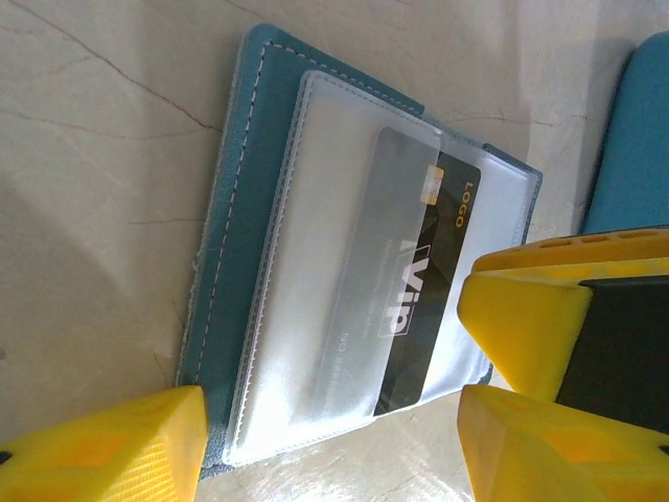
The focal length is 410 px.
Looking at the spot at pixel (81, 54) and the spot at pixel (616, 194), the one further back is the spot at pixel (616, 194).
The spot at pixel (349, 327) sits 11 cm from the camera.
Between the spot at pixel (395, 364) and the spot at pixel (69, 411), the greater distance from the camera belongs to the spot at pixel (395, 364).
In this photo, of the spot at pixel (349, 426) and the spot at pixel (96, 233), the more distant one is the spot at pixel (349, 426).
The straight-line distance between the spot at pixel (81, 54) and the spot at pixel (349, 426) is 11 cm.
distance from the spot at pixel (96, 233) to the spot at pixel (395, 364) is roughly 9 cm
